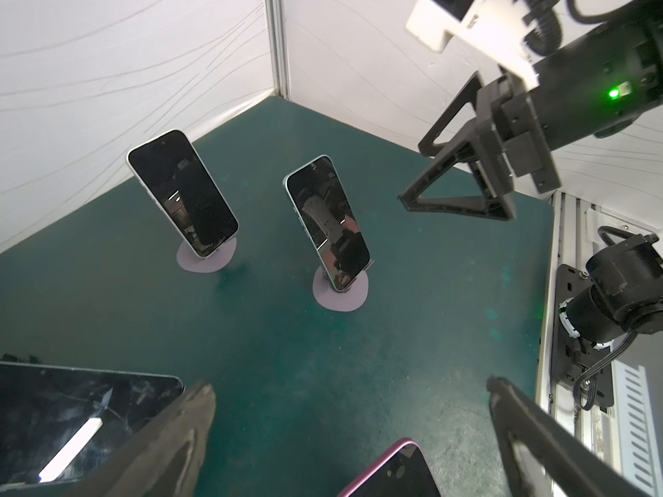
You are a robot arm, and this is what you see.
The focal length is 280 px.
the long phone near (164, 163) - width: 69 mm
true distance the pink phone near (399, 475) to the lilac stand near (343, 302): 228 mm
the pink phone near (399, 475) camera distance: 190 mm
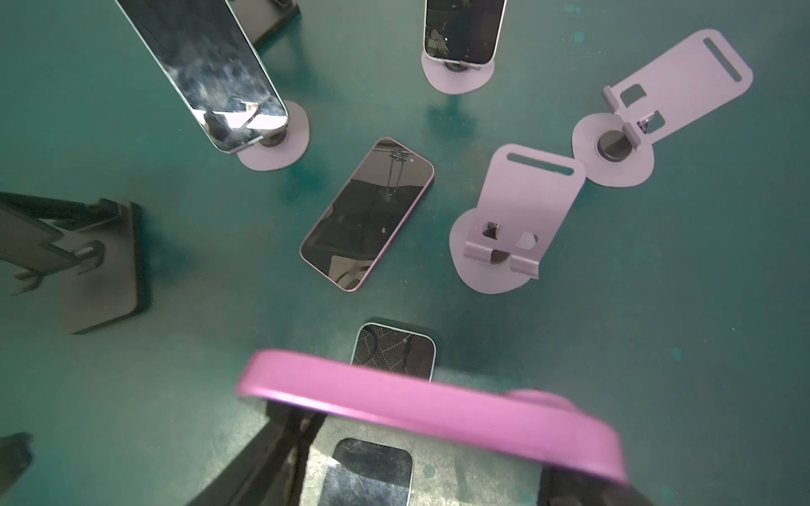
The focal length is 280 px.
the pink phone near (350, 238) - width: 72 mm
true distance the pink phone near (350, 238) to the black stand near (94, 299): 251 mm
the black stand near (94, 299) camera distance: 272 mm
